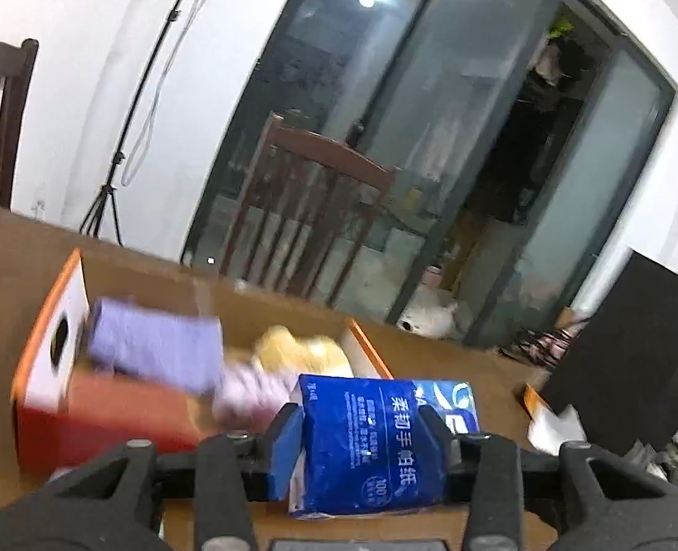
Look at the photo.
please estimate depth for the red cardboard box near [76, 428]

It's 0.23 metres away.

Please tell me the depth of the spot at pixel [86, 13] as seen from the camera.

The camera is 1.09 metres from the spot at pixel [86, 13].

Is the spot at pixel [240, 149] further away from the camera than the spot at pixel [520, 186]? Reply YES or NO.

NO

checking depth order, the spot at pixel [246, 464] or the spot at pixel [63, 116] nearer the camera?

Looks like the spot at pixel [246, 464].

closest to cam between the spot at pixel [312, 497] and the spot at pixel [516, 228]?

the spot at pixel [312, 497]

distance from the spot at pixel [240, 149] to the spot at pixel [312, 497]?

Roughly 1.99 metres.

